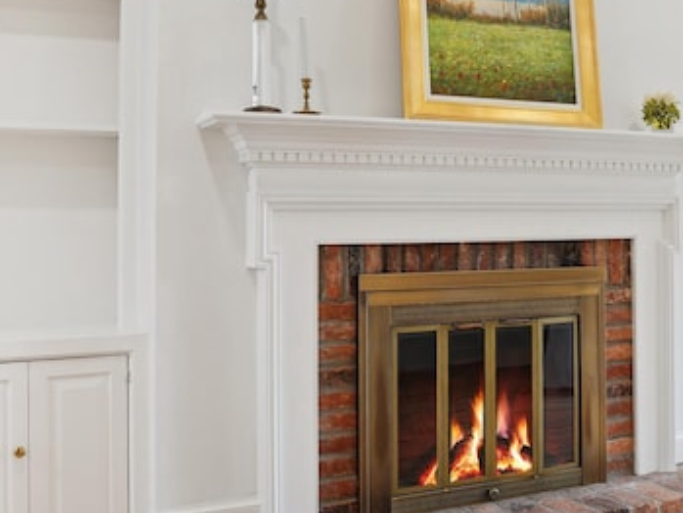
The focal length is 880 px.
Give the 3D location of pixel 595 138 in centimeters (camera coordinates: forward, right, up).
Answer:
(299, 89, 41)

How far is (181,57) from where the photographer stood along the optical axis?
2719 millimetres

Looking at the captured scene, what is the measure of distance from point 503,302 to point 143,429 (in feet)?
4.05

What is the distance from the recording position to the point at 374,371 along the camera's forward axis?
285cm

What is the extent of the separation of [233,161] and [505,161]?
89 centimetres

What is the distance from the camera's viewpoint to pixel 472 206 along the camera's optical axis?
2.92 metres

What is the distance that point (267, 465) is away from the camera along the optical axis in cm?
275

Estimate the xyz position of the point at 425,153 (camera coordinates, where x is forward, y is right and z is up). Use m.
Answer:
(2.81, 0.27, 0.33)

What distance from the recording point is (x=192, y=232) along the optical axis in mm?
2728

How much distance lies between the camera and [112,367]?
9.28ft

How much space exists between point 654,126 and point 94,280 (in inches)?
81.5

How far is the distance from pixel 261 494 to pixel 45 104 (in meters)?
1.48

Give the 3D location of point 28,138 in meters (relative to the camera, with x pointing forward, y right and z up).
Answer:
(3.10, -1.04, 0.40)

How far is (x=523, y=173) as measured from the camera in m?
2.97

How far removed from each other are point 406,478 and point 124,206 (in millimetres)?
1276

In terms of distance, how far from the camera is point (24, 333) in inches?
115

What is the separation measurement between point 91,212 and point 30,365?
617 mm

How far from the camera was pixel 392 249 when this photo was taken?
2.90m
